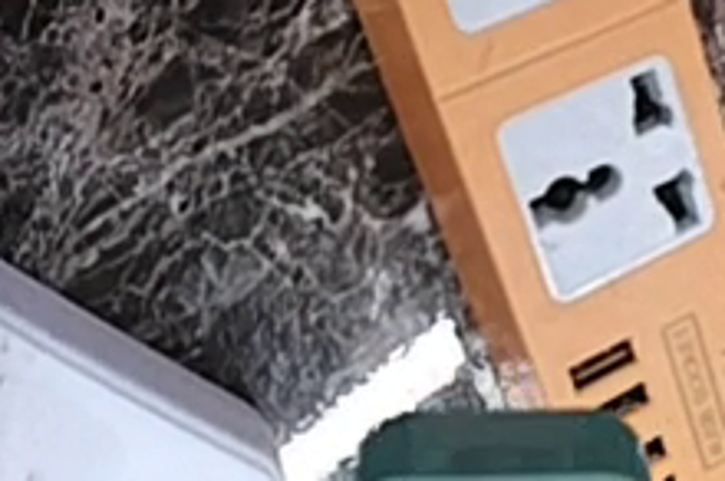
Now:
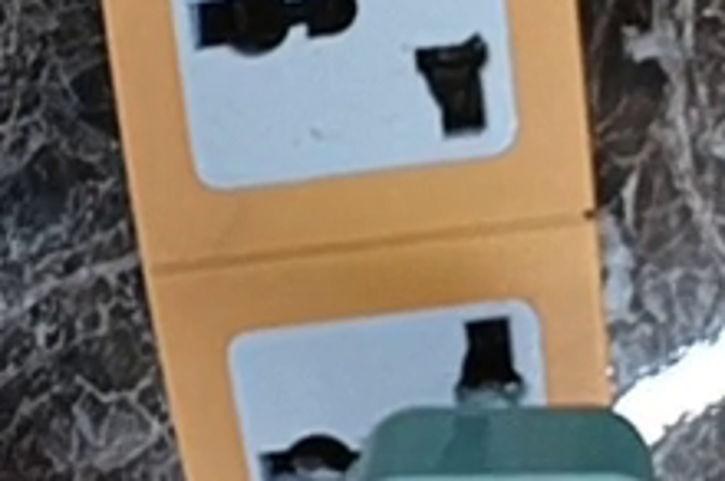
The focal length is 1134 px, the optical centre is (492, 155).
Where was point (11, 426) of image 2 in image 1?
[150, 282]
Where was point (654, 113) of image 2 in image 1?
hidden
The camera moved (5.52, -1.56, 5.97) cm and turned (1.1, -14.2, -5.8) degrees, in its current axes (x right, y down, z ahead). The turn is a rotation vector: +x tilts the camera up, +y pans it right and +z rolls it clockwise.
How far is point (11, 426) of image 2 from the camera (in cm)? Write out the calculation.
Same point in image 1: (150, 282)
Lens distortion: too large to triangulate
Estimated depth ≈ 15.0 cm
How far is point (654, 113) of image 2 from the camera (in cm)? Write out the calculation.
Same point in image 1: hidden, so can't triangulate
Estimated depth ≈ 14.9 cm
